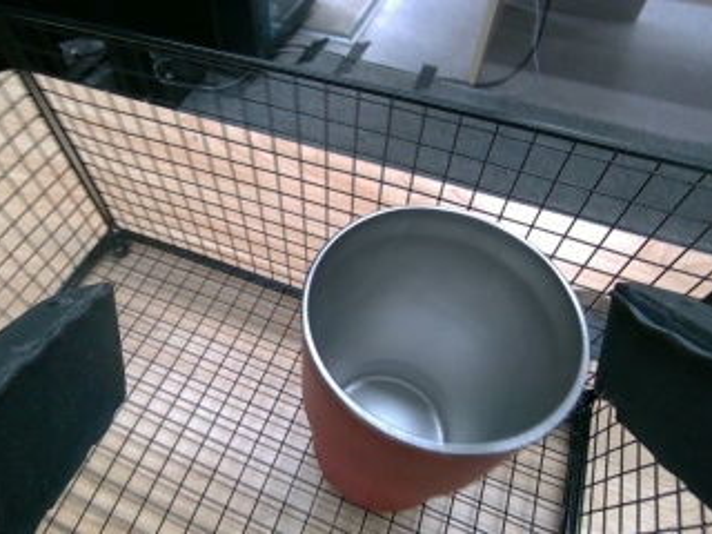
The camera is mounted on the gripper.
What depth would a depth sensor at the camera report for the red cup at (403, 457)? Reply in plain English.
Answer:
The distance from the camera to the red cup at (403, 457) comes out to 131 millimeters.
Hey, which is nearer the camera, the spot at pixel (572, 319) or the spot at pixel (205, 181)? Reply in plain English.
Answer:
Comparing the spot at pixel (572, 319) with the spot at pixel (205, 181), the nearer to the camera is the spot at pixel (572, 319).
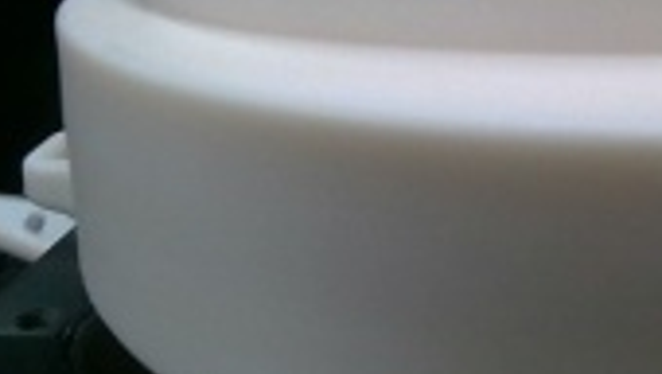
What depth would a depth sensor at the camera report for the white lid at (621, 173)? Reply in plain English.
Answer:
The distance from the camera to the white lid at (621, 173) comes out to 43 millimeters.
